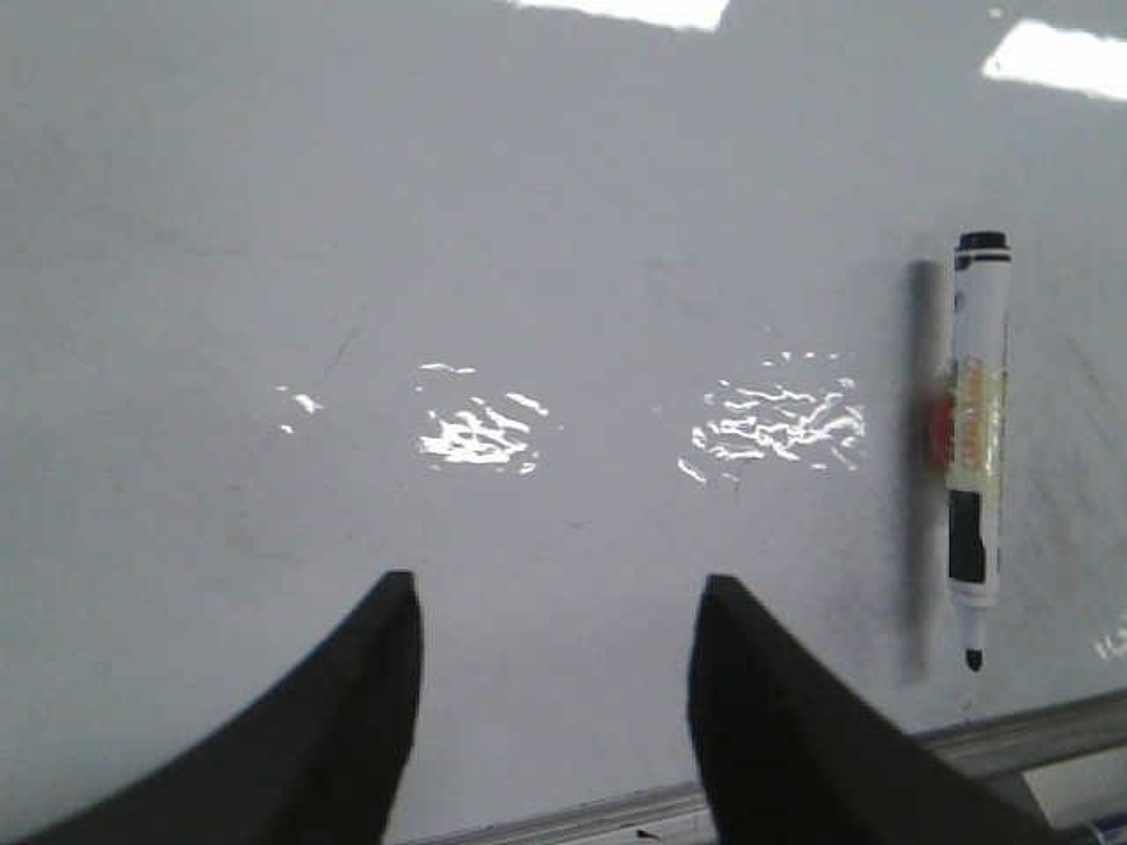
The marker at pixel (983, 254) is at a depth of 27 cm.
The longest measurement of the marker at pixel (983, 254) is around 14 cm.
